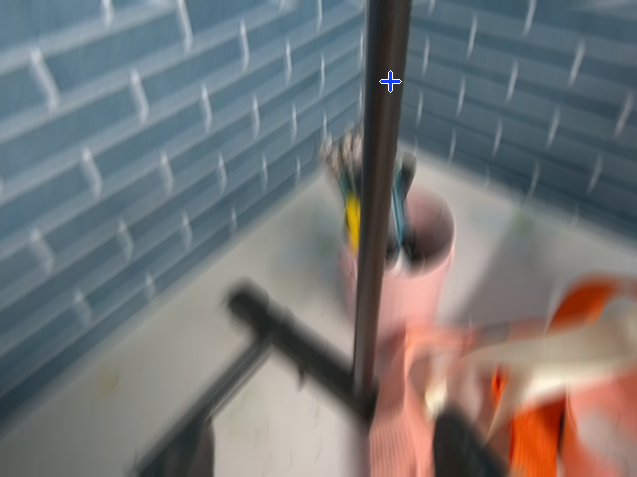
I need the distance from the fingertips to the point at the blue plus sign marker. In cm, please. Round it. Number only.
11

